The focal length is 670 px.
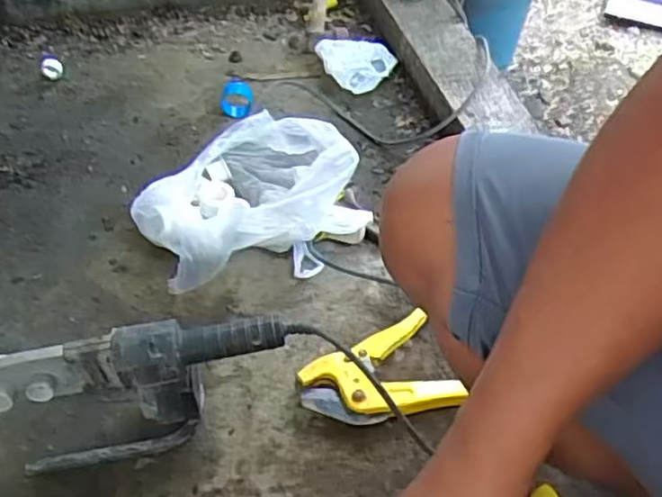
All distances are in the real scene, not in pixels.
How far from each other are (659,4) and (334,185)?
1.578 metres

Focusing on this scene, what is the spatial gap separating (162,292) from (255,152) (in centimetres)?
24.3

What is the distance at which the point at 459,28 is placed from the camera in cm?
117.1

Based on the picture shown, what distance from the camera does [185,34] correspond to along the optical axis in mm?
1229

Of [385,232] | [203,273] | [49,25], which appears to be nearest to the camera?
[385,232]

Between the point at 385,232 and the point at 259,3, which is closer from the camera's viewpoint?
the point at 385,232

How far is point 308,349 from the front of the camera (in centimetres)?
77.3

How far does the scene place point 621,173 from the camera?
0.983ft

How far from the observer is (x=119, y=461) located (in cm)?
67.3

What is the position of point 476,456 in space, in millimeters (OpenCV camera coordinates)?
(75, 106, 345)

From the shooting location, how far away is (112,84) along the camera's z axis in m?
1.116

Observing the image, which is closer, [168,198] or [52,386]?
[52,386]

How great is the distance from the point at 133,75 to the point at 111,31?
0.146m

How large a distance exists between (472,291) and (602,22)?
1749 millimetres

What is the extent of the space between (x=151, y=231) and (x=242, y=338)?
0.263m

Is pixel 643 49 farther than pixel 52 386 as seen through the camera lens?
Yes

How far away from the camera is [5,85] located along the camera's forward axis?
3.626ft

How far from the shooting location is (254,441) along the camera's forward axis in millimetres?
696

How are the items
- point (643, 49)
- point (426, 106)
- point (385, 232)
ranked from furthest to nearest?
point (643, 49) > point (426, 106) > point (385, 232)

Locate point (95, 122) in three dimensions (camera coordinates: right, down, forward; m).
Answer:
(-0.366, -0.195, 1.048)

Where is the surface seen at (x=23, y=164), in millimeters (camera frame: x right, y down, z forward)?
(-446, -122, 978)

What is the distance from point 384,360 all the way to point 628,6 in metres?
1.594

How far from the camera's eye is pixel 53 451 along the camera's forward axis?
67.0cm
